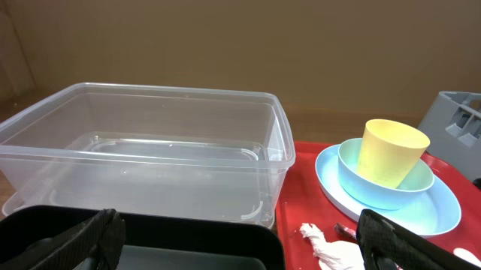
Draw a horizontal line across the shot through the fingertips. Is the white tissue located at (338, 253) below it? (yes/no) yes
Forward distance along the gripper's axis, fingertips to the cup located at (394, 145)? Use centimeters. roughly 18.8 cm
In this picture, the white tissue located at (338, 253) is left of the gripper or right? right
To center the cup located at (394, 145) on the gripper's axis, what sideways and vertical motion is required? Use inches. 7.4 in right, 2.6 in down
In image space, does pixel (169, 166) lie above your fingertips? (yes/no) yes
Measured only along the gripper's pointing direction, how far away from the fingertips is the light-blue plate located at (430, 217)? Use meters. roughly 0.164 m
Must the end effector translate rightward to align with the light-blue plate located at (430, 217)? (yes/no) yes
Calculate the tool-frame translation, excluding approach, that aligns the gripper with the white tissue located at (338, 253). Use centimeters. 9.7 cm right, 13.6 cm down
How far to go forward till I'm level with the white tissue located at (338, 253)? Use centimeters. roughly 9.2 cm
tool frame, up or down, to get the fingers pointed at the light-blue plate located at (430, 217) down
